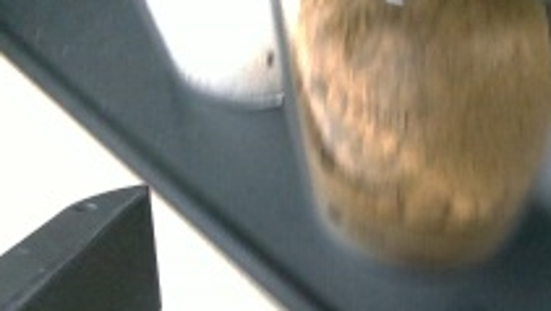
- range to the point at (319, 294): 19 cm
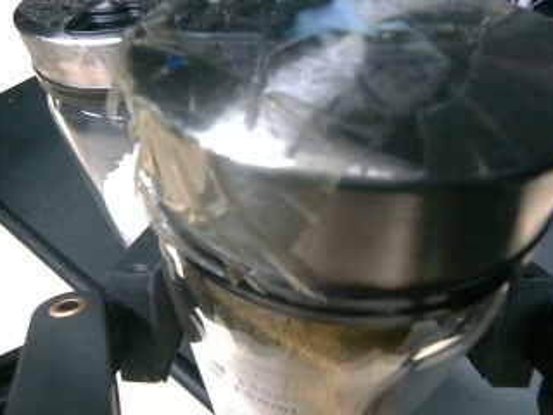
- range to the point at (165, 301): 8 cm
